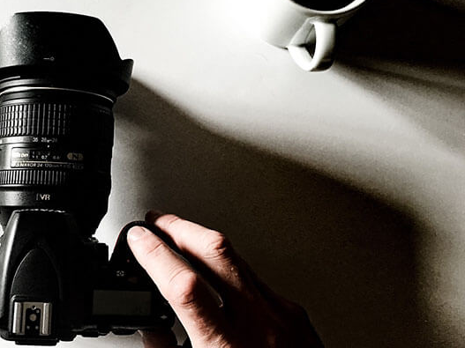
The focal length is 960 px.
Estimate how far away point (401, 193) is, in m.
0.758
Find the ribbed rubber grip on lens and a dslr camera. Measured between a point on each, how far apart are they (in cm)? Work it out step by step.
Ribbed rubber grip on lens: pixel (43, 178), depth ≈ 64.3 cm
Dslr camera: pixel (55, 192), depth ≈ 64.3 cm
Difference in the image plane ≈ 1.2 cm
Depth difference = 64.3 − 64.3 = 0.0 cm
Total distance = √(difference in the image plane² + depth difference²) = √(1.2² + 0.0²) = 1.2 cm
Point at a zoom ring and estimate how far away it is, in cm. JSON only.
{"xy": [50, 120], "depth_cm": 64.5}
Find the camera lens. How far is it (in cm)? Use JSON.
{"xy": [54, 114], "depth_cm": 64.6}
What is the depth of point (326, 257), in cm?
75.1
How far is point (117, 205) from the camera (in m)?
0.743
